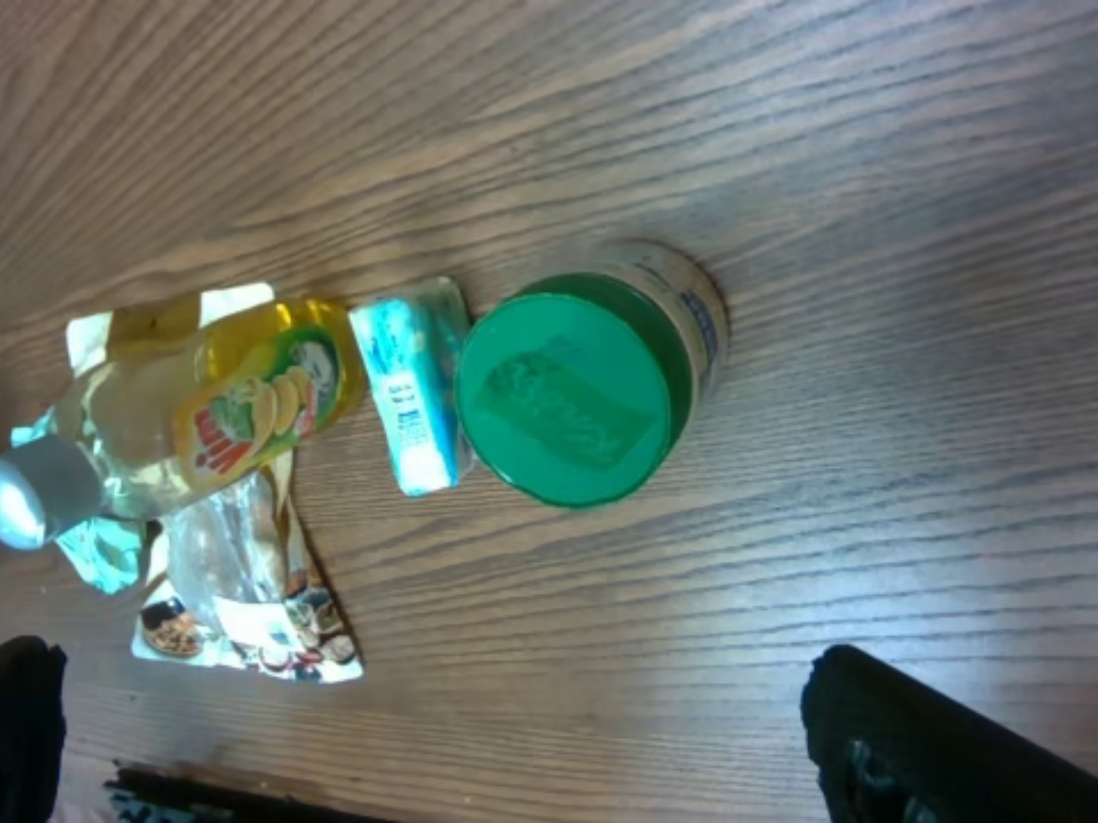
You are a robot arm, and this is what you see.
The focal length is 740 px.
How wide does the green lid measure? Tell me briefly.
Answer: Just about 6.8 cm.
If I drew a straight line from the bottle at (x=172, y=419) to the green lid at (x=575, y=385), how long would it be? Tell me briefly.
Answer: ~13.9 cm
